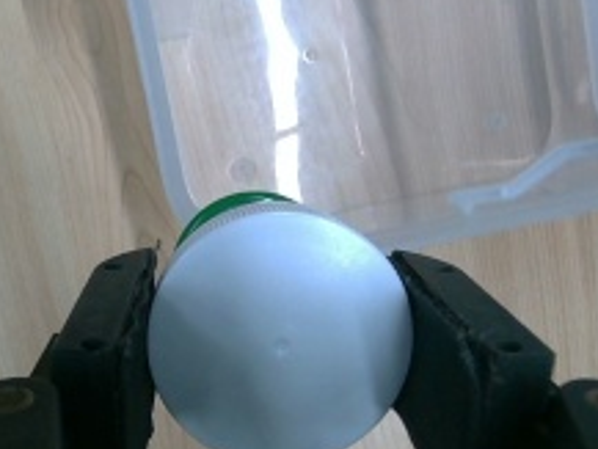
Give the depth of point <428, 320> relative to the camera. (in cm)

8.5 centimetres.

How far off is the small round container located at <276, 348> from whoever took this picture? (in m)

0.081 metres.

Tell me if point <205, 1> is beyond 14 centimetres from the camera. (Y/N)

Y.

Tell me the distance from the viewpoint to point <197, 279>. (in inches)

3.2 inches.

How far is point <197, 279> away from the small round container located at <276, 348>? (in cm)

1.4 centimetres.

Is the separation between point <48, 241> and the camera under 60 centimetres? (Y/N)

Y.

